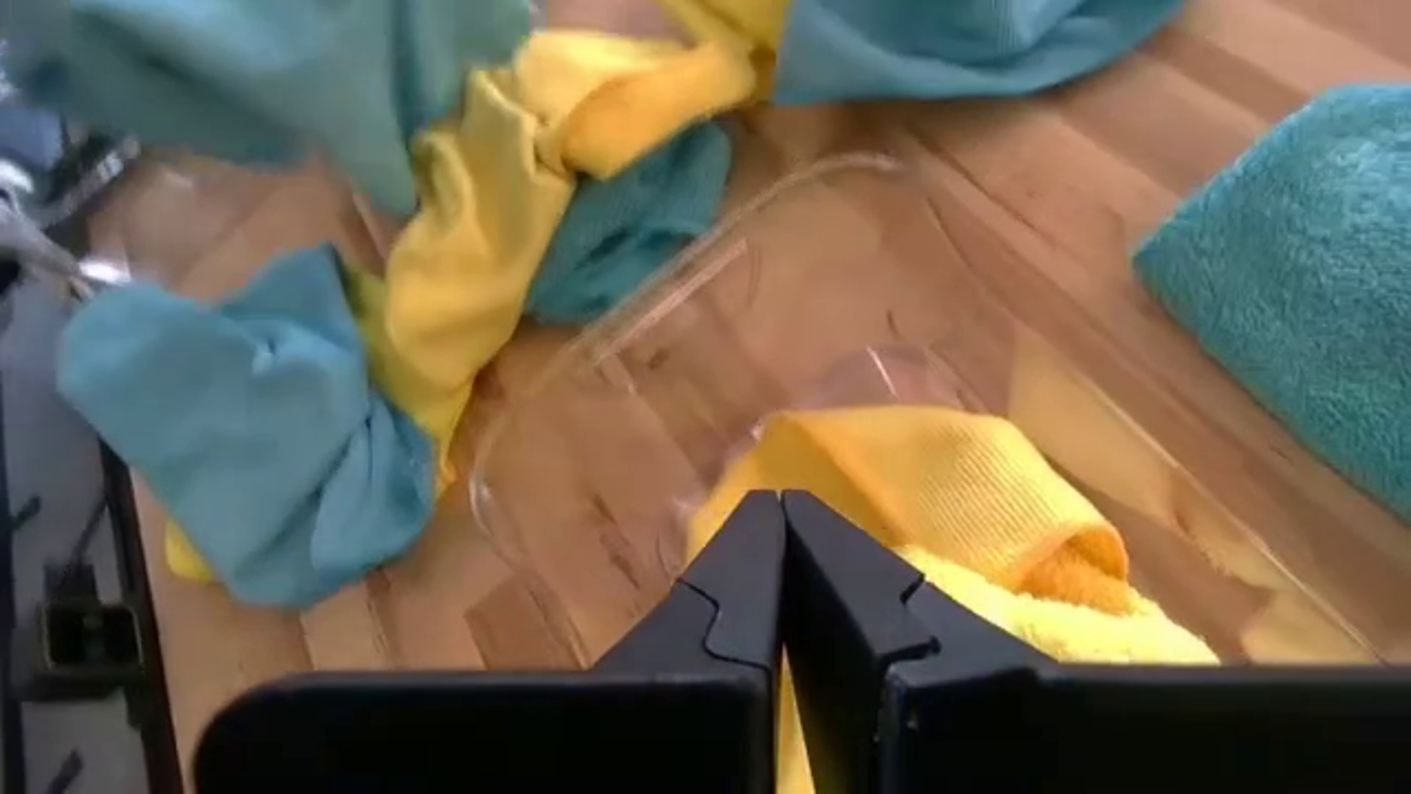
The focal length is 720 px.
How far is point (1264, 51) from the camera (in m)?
0.290
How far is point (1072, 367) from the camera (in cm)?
27.7
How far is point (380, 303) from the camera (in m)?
0.423
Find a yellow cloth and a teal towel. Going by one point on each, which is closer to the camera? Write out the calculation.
Yellow cloth: at (933, 475), depth ≈ 24.6 cm
Teal towel: at (223, 393), depth ≈ 37.6 cm
Depths: 24.6 < 37.6
Answer: yellow cloth
